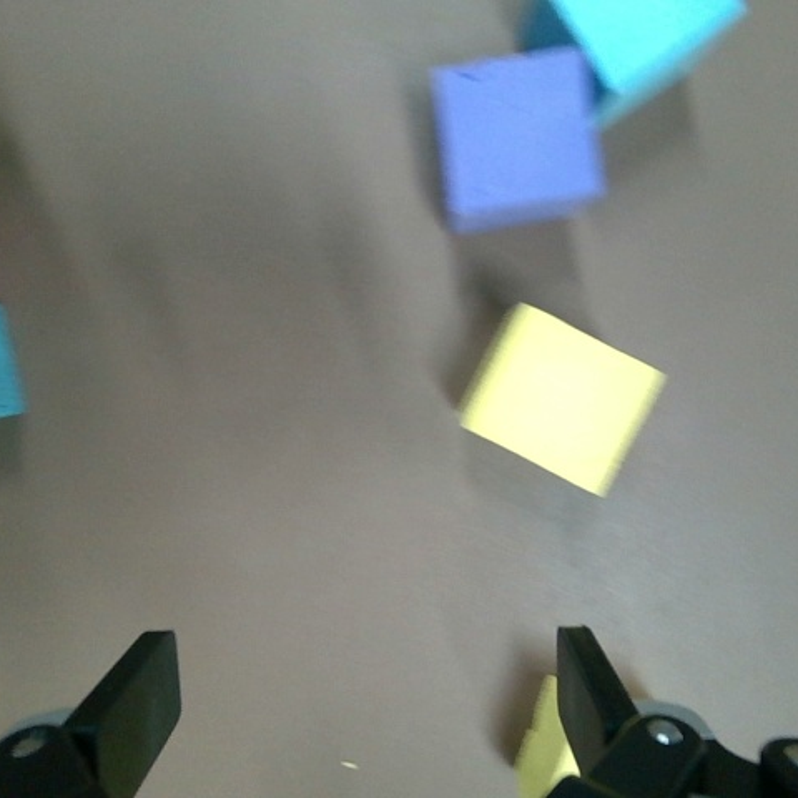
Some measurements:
Mirror this picture across its horizontal midline: is the yellow block near x=546, y=748 now right or left of centre?
right
If I widen the canvas only on the side where the yellow block near x=546, y=748 lies relative to the gripper, do I extend the right or left edge?
right
